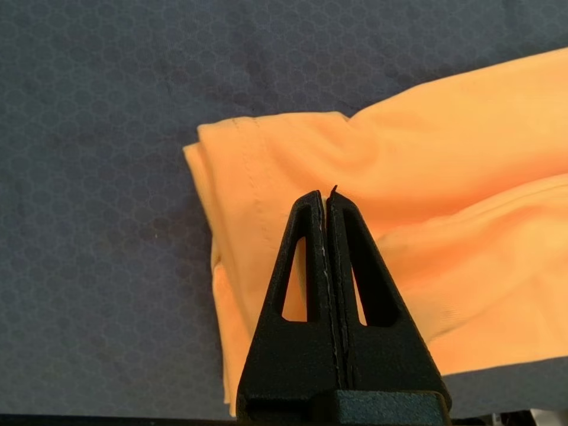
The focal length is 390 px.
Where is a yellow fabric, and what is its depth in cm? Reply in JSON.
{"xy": [497, 167], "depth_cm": 16.3}
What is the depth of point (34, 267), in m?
0.161
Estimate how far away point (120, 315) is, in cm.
16.8
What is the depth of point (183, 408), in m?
0.175
